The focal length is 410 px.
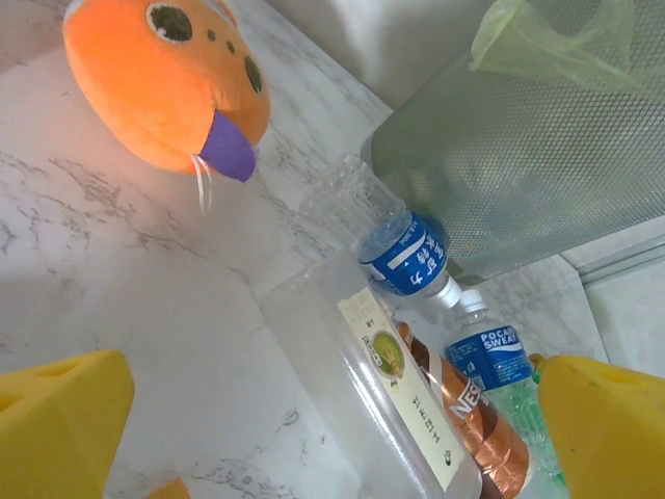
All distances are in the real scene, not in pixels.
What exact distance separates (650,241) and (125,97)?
0.888 meters

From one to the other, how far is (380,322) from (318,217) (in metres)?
0.109

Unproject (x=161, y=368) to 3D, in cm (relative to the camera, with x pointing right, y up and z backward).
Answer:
(-9.0, -6.4, -21.4)

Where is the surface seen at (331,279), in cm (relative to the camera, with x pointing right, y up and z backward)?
(0.0, -1.9, -24.7)

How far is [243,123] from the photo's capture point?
228 millimetres

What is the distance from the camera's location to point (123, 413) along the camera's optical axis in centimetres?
9.4

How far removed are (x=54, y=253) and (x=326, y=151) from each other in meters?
0.262

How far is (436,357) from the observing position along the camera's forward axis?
0.983 feet

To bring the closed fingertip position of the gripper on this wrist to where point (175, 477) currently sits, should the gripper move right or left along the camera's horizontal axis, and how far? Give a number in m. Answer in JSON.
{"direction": "left", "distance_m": 0.077}

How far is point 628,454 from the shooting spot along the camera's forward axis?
6.8 centimetres

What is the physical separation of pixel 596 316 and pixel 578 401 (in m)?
0.846

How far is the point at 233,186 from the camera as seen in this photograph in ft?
0.993

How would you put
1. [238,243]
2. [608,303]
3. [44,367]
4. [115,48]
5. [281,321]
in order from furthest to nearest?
[608,303]
[238,243]
[281,321]
[115,48]
[44,367]

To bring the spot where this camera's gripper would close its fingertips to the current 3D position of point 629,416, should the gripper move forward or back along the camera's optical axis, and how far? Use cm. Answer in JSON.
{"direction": "back", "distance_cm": 2.7}

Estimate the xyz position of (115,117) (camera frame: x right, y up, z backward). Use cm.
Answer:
(-11.1, 6.7, -20.7)

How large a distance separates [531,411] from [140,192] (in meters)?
0.343

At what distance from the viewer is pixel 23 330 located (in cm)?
18.1

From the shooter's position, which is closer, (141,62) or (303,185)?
(141,62)

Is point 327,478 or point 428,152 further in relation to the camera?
point 428,152

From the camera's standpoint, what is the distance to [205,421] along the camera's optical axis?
0.216m

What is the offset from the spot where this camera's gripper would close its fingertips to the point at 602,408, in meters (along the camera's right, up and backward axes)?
(0.049, 0.000, 0.021)

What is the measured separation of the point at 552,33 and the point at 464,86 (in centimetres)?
7.5

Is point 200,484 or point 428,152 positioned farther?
point 428,152

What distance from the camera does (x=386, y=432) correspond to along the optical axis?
0.233 m

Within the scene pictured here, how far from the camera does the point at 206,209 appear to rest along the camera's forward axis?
278mm

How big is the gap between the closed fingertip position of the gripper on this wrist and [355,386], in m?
0.150

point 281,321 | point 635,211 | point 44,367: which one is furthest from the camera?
point 635,211
